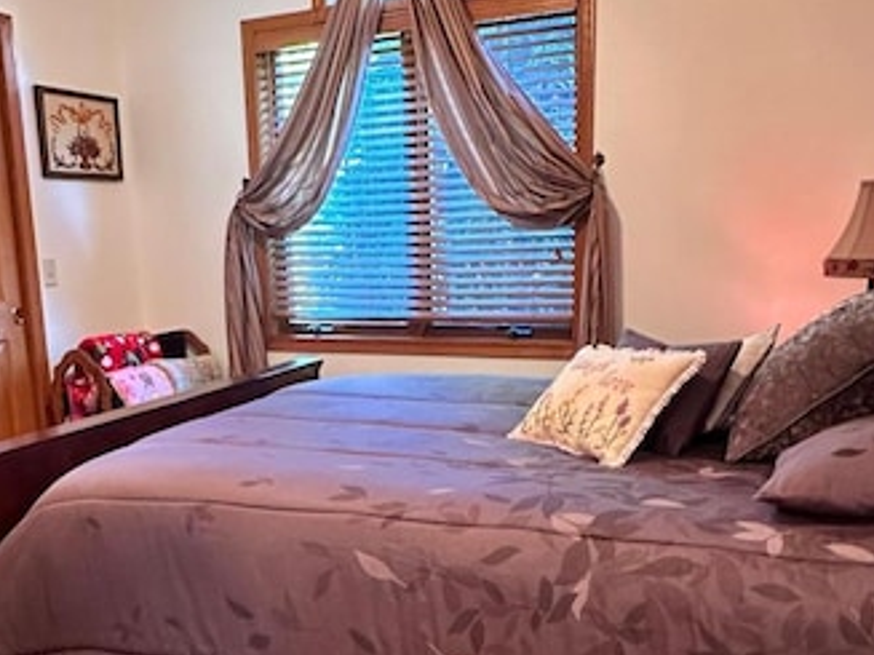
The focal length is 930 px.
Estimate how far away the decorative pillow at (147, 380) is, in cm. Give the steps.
Opposite edges: (111, 389), (176, 376)
Physical size ≈ 29.1 cm
Apparent size = √((176 − 111)² + (389 − 376)²) = 66 px
Distance = focal length × physical size / apparent size = 930 × 29.1 / 66 = 410.0 cm
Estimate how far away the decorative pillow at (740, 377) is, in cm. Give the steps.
Opposite edges: (771, 326), (706, 432)
Physical size ≈ 31.7 cm
Apparent size = √((771 − 706)² + (432 − 326)²) = 124 px
Distance = focal length × physical size / apparent size = 930 × 31.7 / 124 = 237.8 cm
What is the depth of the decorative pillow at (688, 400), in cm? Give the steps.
Opposite edges: (663, 342), (663, 458)
Physical size ≈ 28.3 cm
Apparent size = 458 − 342 = 116 px
Distance = focal length × physical size / apparent size = 930 × 28.3 / 116 = 226.9 cm
